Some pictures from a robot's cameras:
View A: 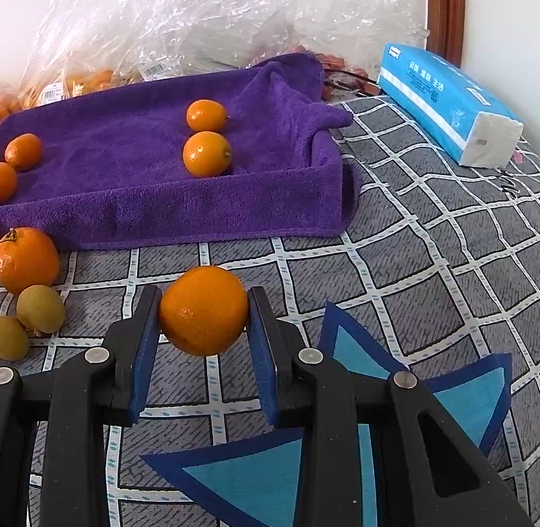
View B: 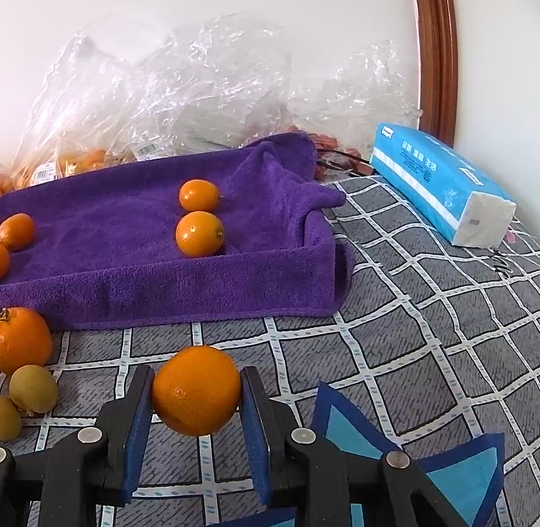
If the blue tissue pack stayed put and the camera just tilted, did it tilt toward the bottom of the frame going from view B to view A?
yes
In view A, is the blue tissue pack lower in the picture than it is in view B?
no
